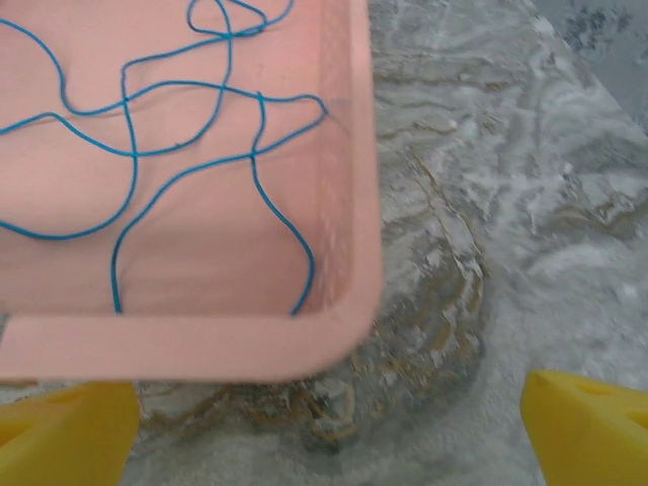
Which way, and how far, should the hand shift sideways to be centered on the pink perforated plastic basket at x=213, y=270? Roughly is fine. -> 2 inches to the left, approximately.
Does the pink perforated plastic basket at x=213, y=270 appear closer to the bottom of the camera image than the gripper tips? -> No.
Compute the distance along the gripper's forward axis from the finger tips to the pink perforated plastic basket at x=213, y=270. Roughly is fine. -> Roughly 3 inches ahead of the tips.
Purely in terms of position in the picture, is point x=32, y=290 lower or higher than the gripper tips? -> In the picture, point x=32, y=290 appears higher than the gripper tips.
